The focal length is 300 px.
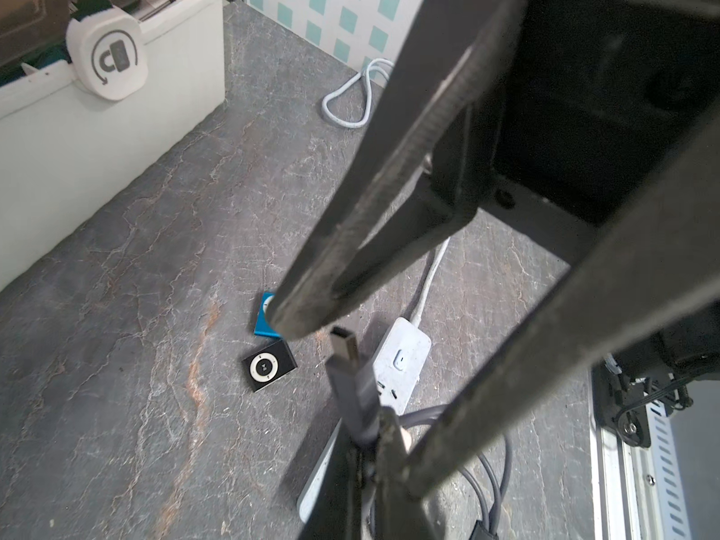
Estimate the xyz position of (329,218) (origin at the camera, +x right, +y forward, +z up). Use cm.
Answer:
(-0.6, 6.4, 1.0)

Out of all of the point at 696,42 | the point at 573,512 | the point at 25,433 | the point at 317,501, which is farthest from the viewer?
the point at 573,512

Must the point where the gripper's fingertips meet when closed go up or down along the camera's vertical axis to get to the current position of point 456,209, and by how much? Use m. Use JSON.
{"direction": "up", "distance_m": 0.066}

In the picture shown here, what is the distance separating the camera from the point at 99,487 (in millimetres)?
215

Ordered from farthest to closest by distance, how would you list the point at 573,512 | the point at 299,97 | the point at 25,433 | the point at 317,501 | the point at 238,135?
the point at 299,97 > the point at 238,135 > the point at 573,512 > the point at 25,433 > the point at 317,501

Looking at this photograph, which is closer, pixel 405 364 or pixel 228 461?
pixel 228 461

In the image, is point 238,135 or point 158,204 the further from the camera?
point 238,135

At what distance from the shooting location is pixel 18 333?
9.34 inches

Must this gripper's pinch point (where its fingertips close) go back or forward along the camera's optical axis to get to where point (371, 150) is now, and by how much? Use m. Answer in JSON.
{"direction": "back", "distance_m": 0.034}

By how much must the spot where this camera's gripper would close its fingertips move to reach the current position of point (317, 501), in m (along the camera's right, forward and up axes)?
(-0.011, -0.032, 0.002)

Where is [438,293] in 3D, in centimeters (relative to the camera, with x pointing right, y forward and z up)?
(9.8, 37.1, -2.6)

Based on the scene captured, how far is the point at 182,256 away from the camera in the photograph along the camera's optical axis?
29.8 centimetres

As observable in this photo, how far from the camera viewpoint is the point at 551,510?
0.978ft

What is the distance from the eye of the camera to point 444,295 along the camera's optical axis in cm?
37.2

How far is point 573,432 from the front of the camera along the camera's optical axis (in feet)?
1.123

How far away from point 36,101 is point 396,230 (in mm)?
245

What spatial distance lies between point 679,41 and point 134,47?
11.65 inches

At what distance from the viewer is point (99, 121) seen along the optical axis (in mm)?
236

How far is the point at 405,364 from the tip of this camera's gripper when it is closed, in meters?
0.200

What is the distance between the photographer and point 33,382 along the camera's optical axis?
0.228 metres

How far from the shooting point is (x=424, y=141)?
6.2cm

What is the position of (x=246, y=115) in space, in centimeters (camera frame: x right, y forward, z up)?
(-15.1, 40.3, 19.5)

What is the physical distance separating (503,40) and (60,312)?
34.0 centimetres

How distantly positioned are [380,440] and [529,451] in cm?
32.3

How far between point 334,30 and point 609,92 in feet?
2.033

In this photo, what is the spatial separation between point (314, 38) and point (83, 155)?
481 millimetres

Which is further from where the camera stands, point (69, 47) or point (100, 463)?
point (100, 463)
